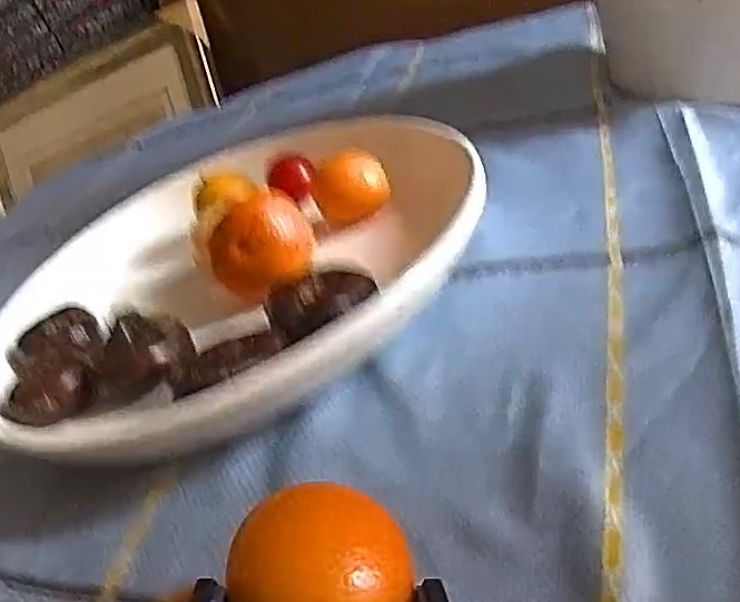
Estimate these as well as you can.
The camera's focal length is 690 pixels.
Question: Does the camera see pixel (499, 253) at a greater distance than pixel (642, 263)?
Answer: yep

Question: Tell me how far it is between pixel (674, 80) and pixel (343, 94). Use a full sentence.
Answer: Measured in 3D, the distance from pixel (674, 80) to pixel (343, 94) is 0.301 meters.

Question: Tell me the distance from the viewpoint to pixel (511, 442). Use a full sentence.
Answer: From where the picture was taken, pixel (511, 442) is about 0.201 meters away.

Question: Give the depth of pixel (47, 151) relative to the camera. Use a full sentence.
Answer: The camera depth at pixel (47, 151) is 1.371 meters.

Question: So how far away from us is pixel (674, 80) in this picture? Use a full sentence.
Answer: The distance between the lens and pixel (674, 80) is 0.359 meters.

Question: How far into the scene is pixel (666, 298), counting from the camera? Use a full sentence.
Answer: The distance from the camera to pixel (666, 298) is 0.232 meters.

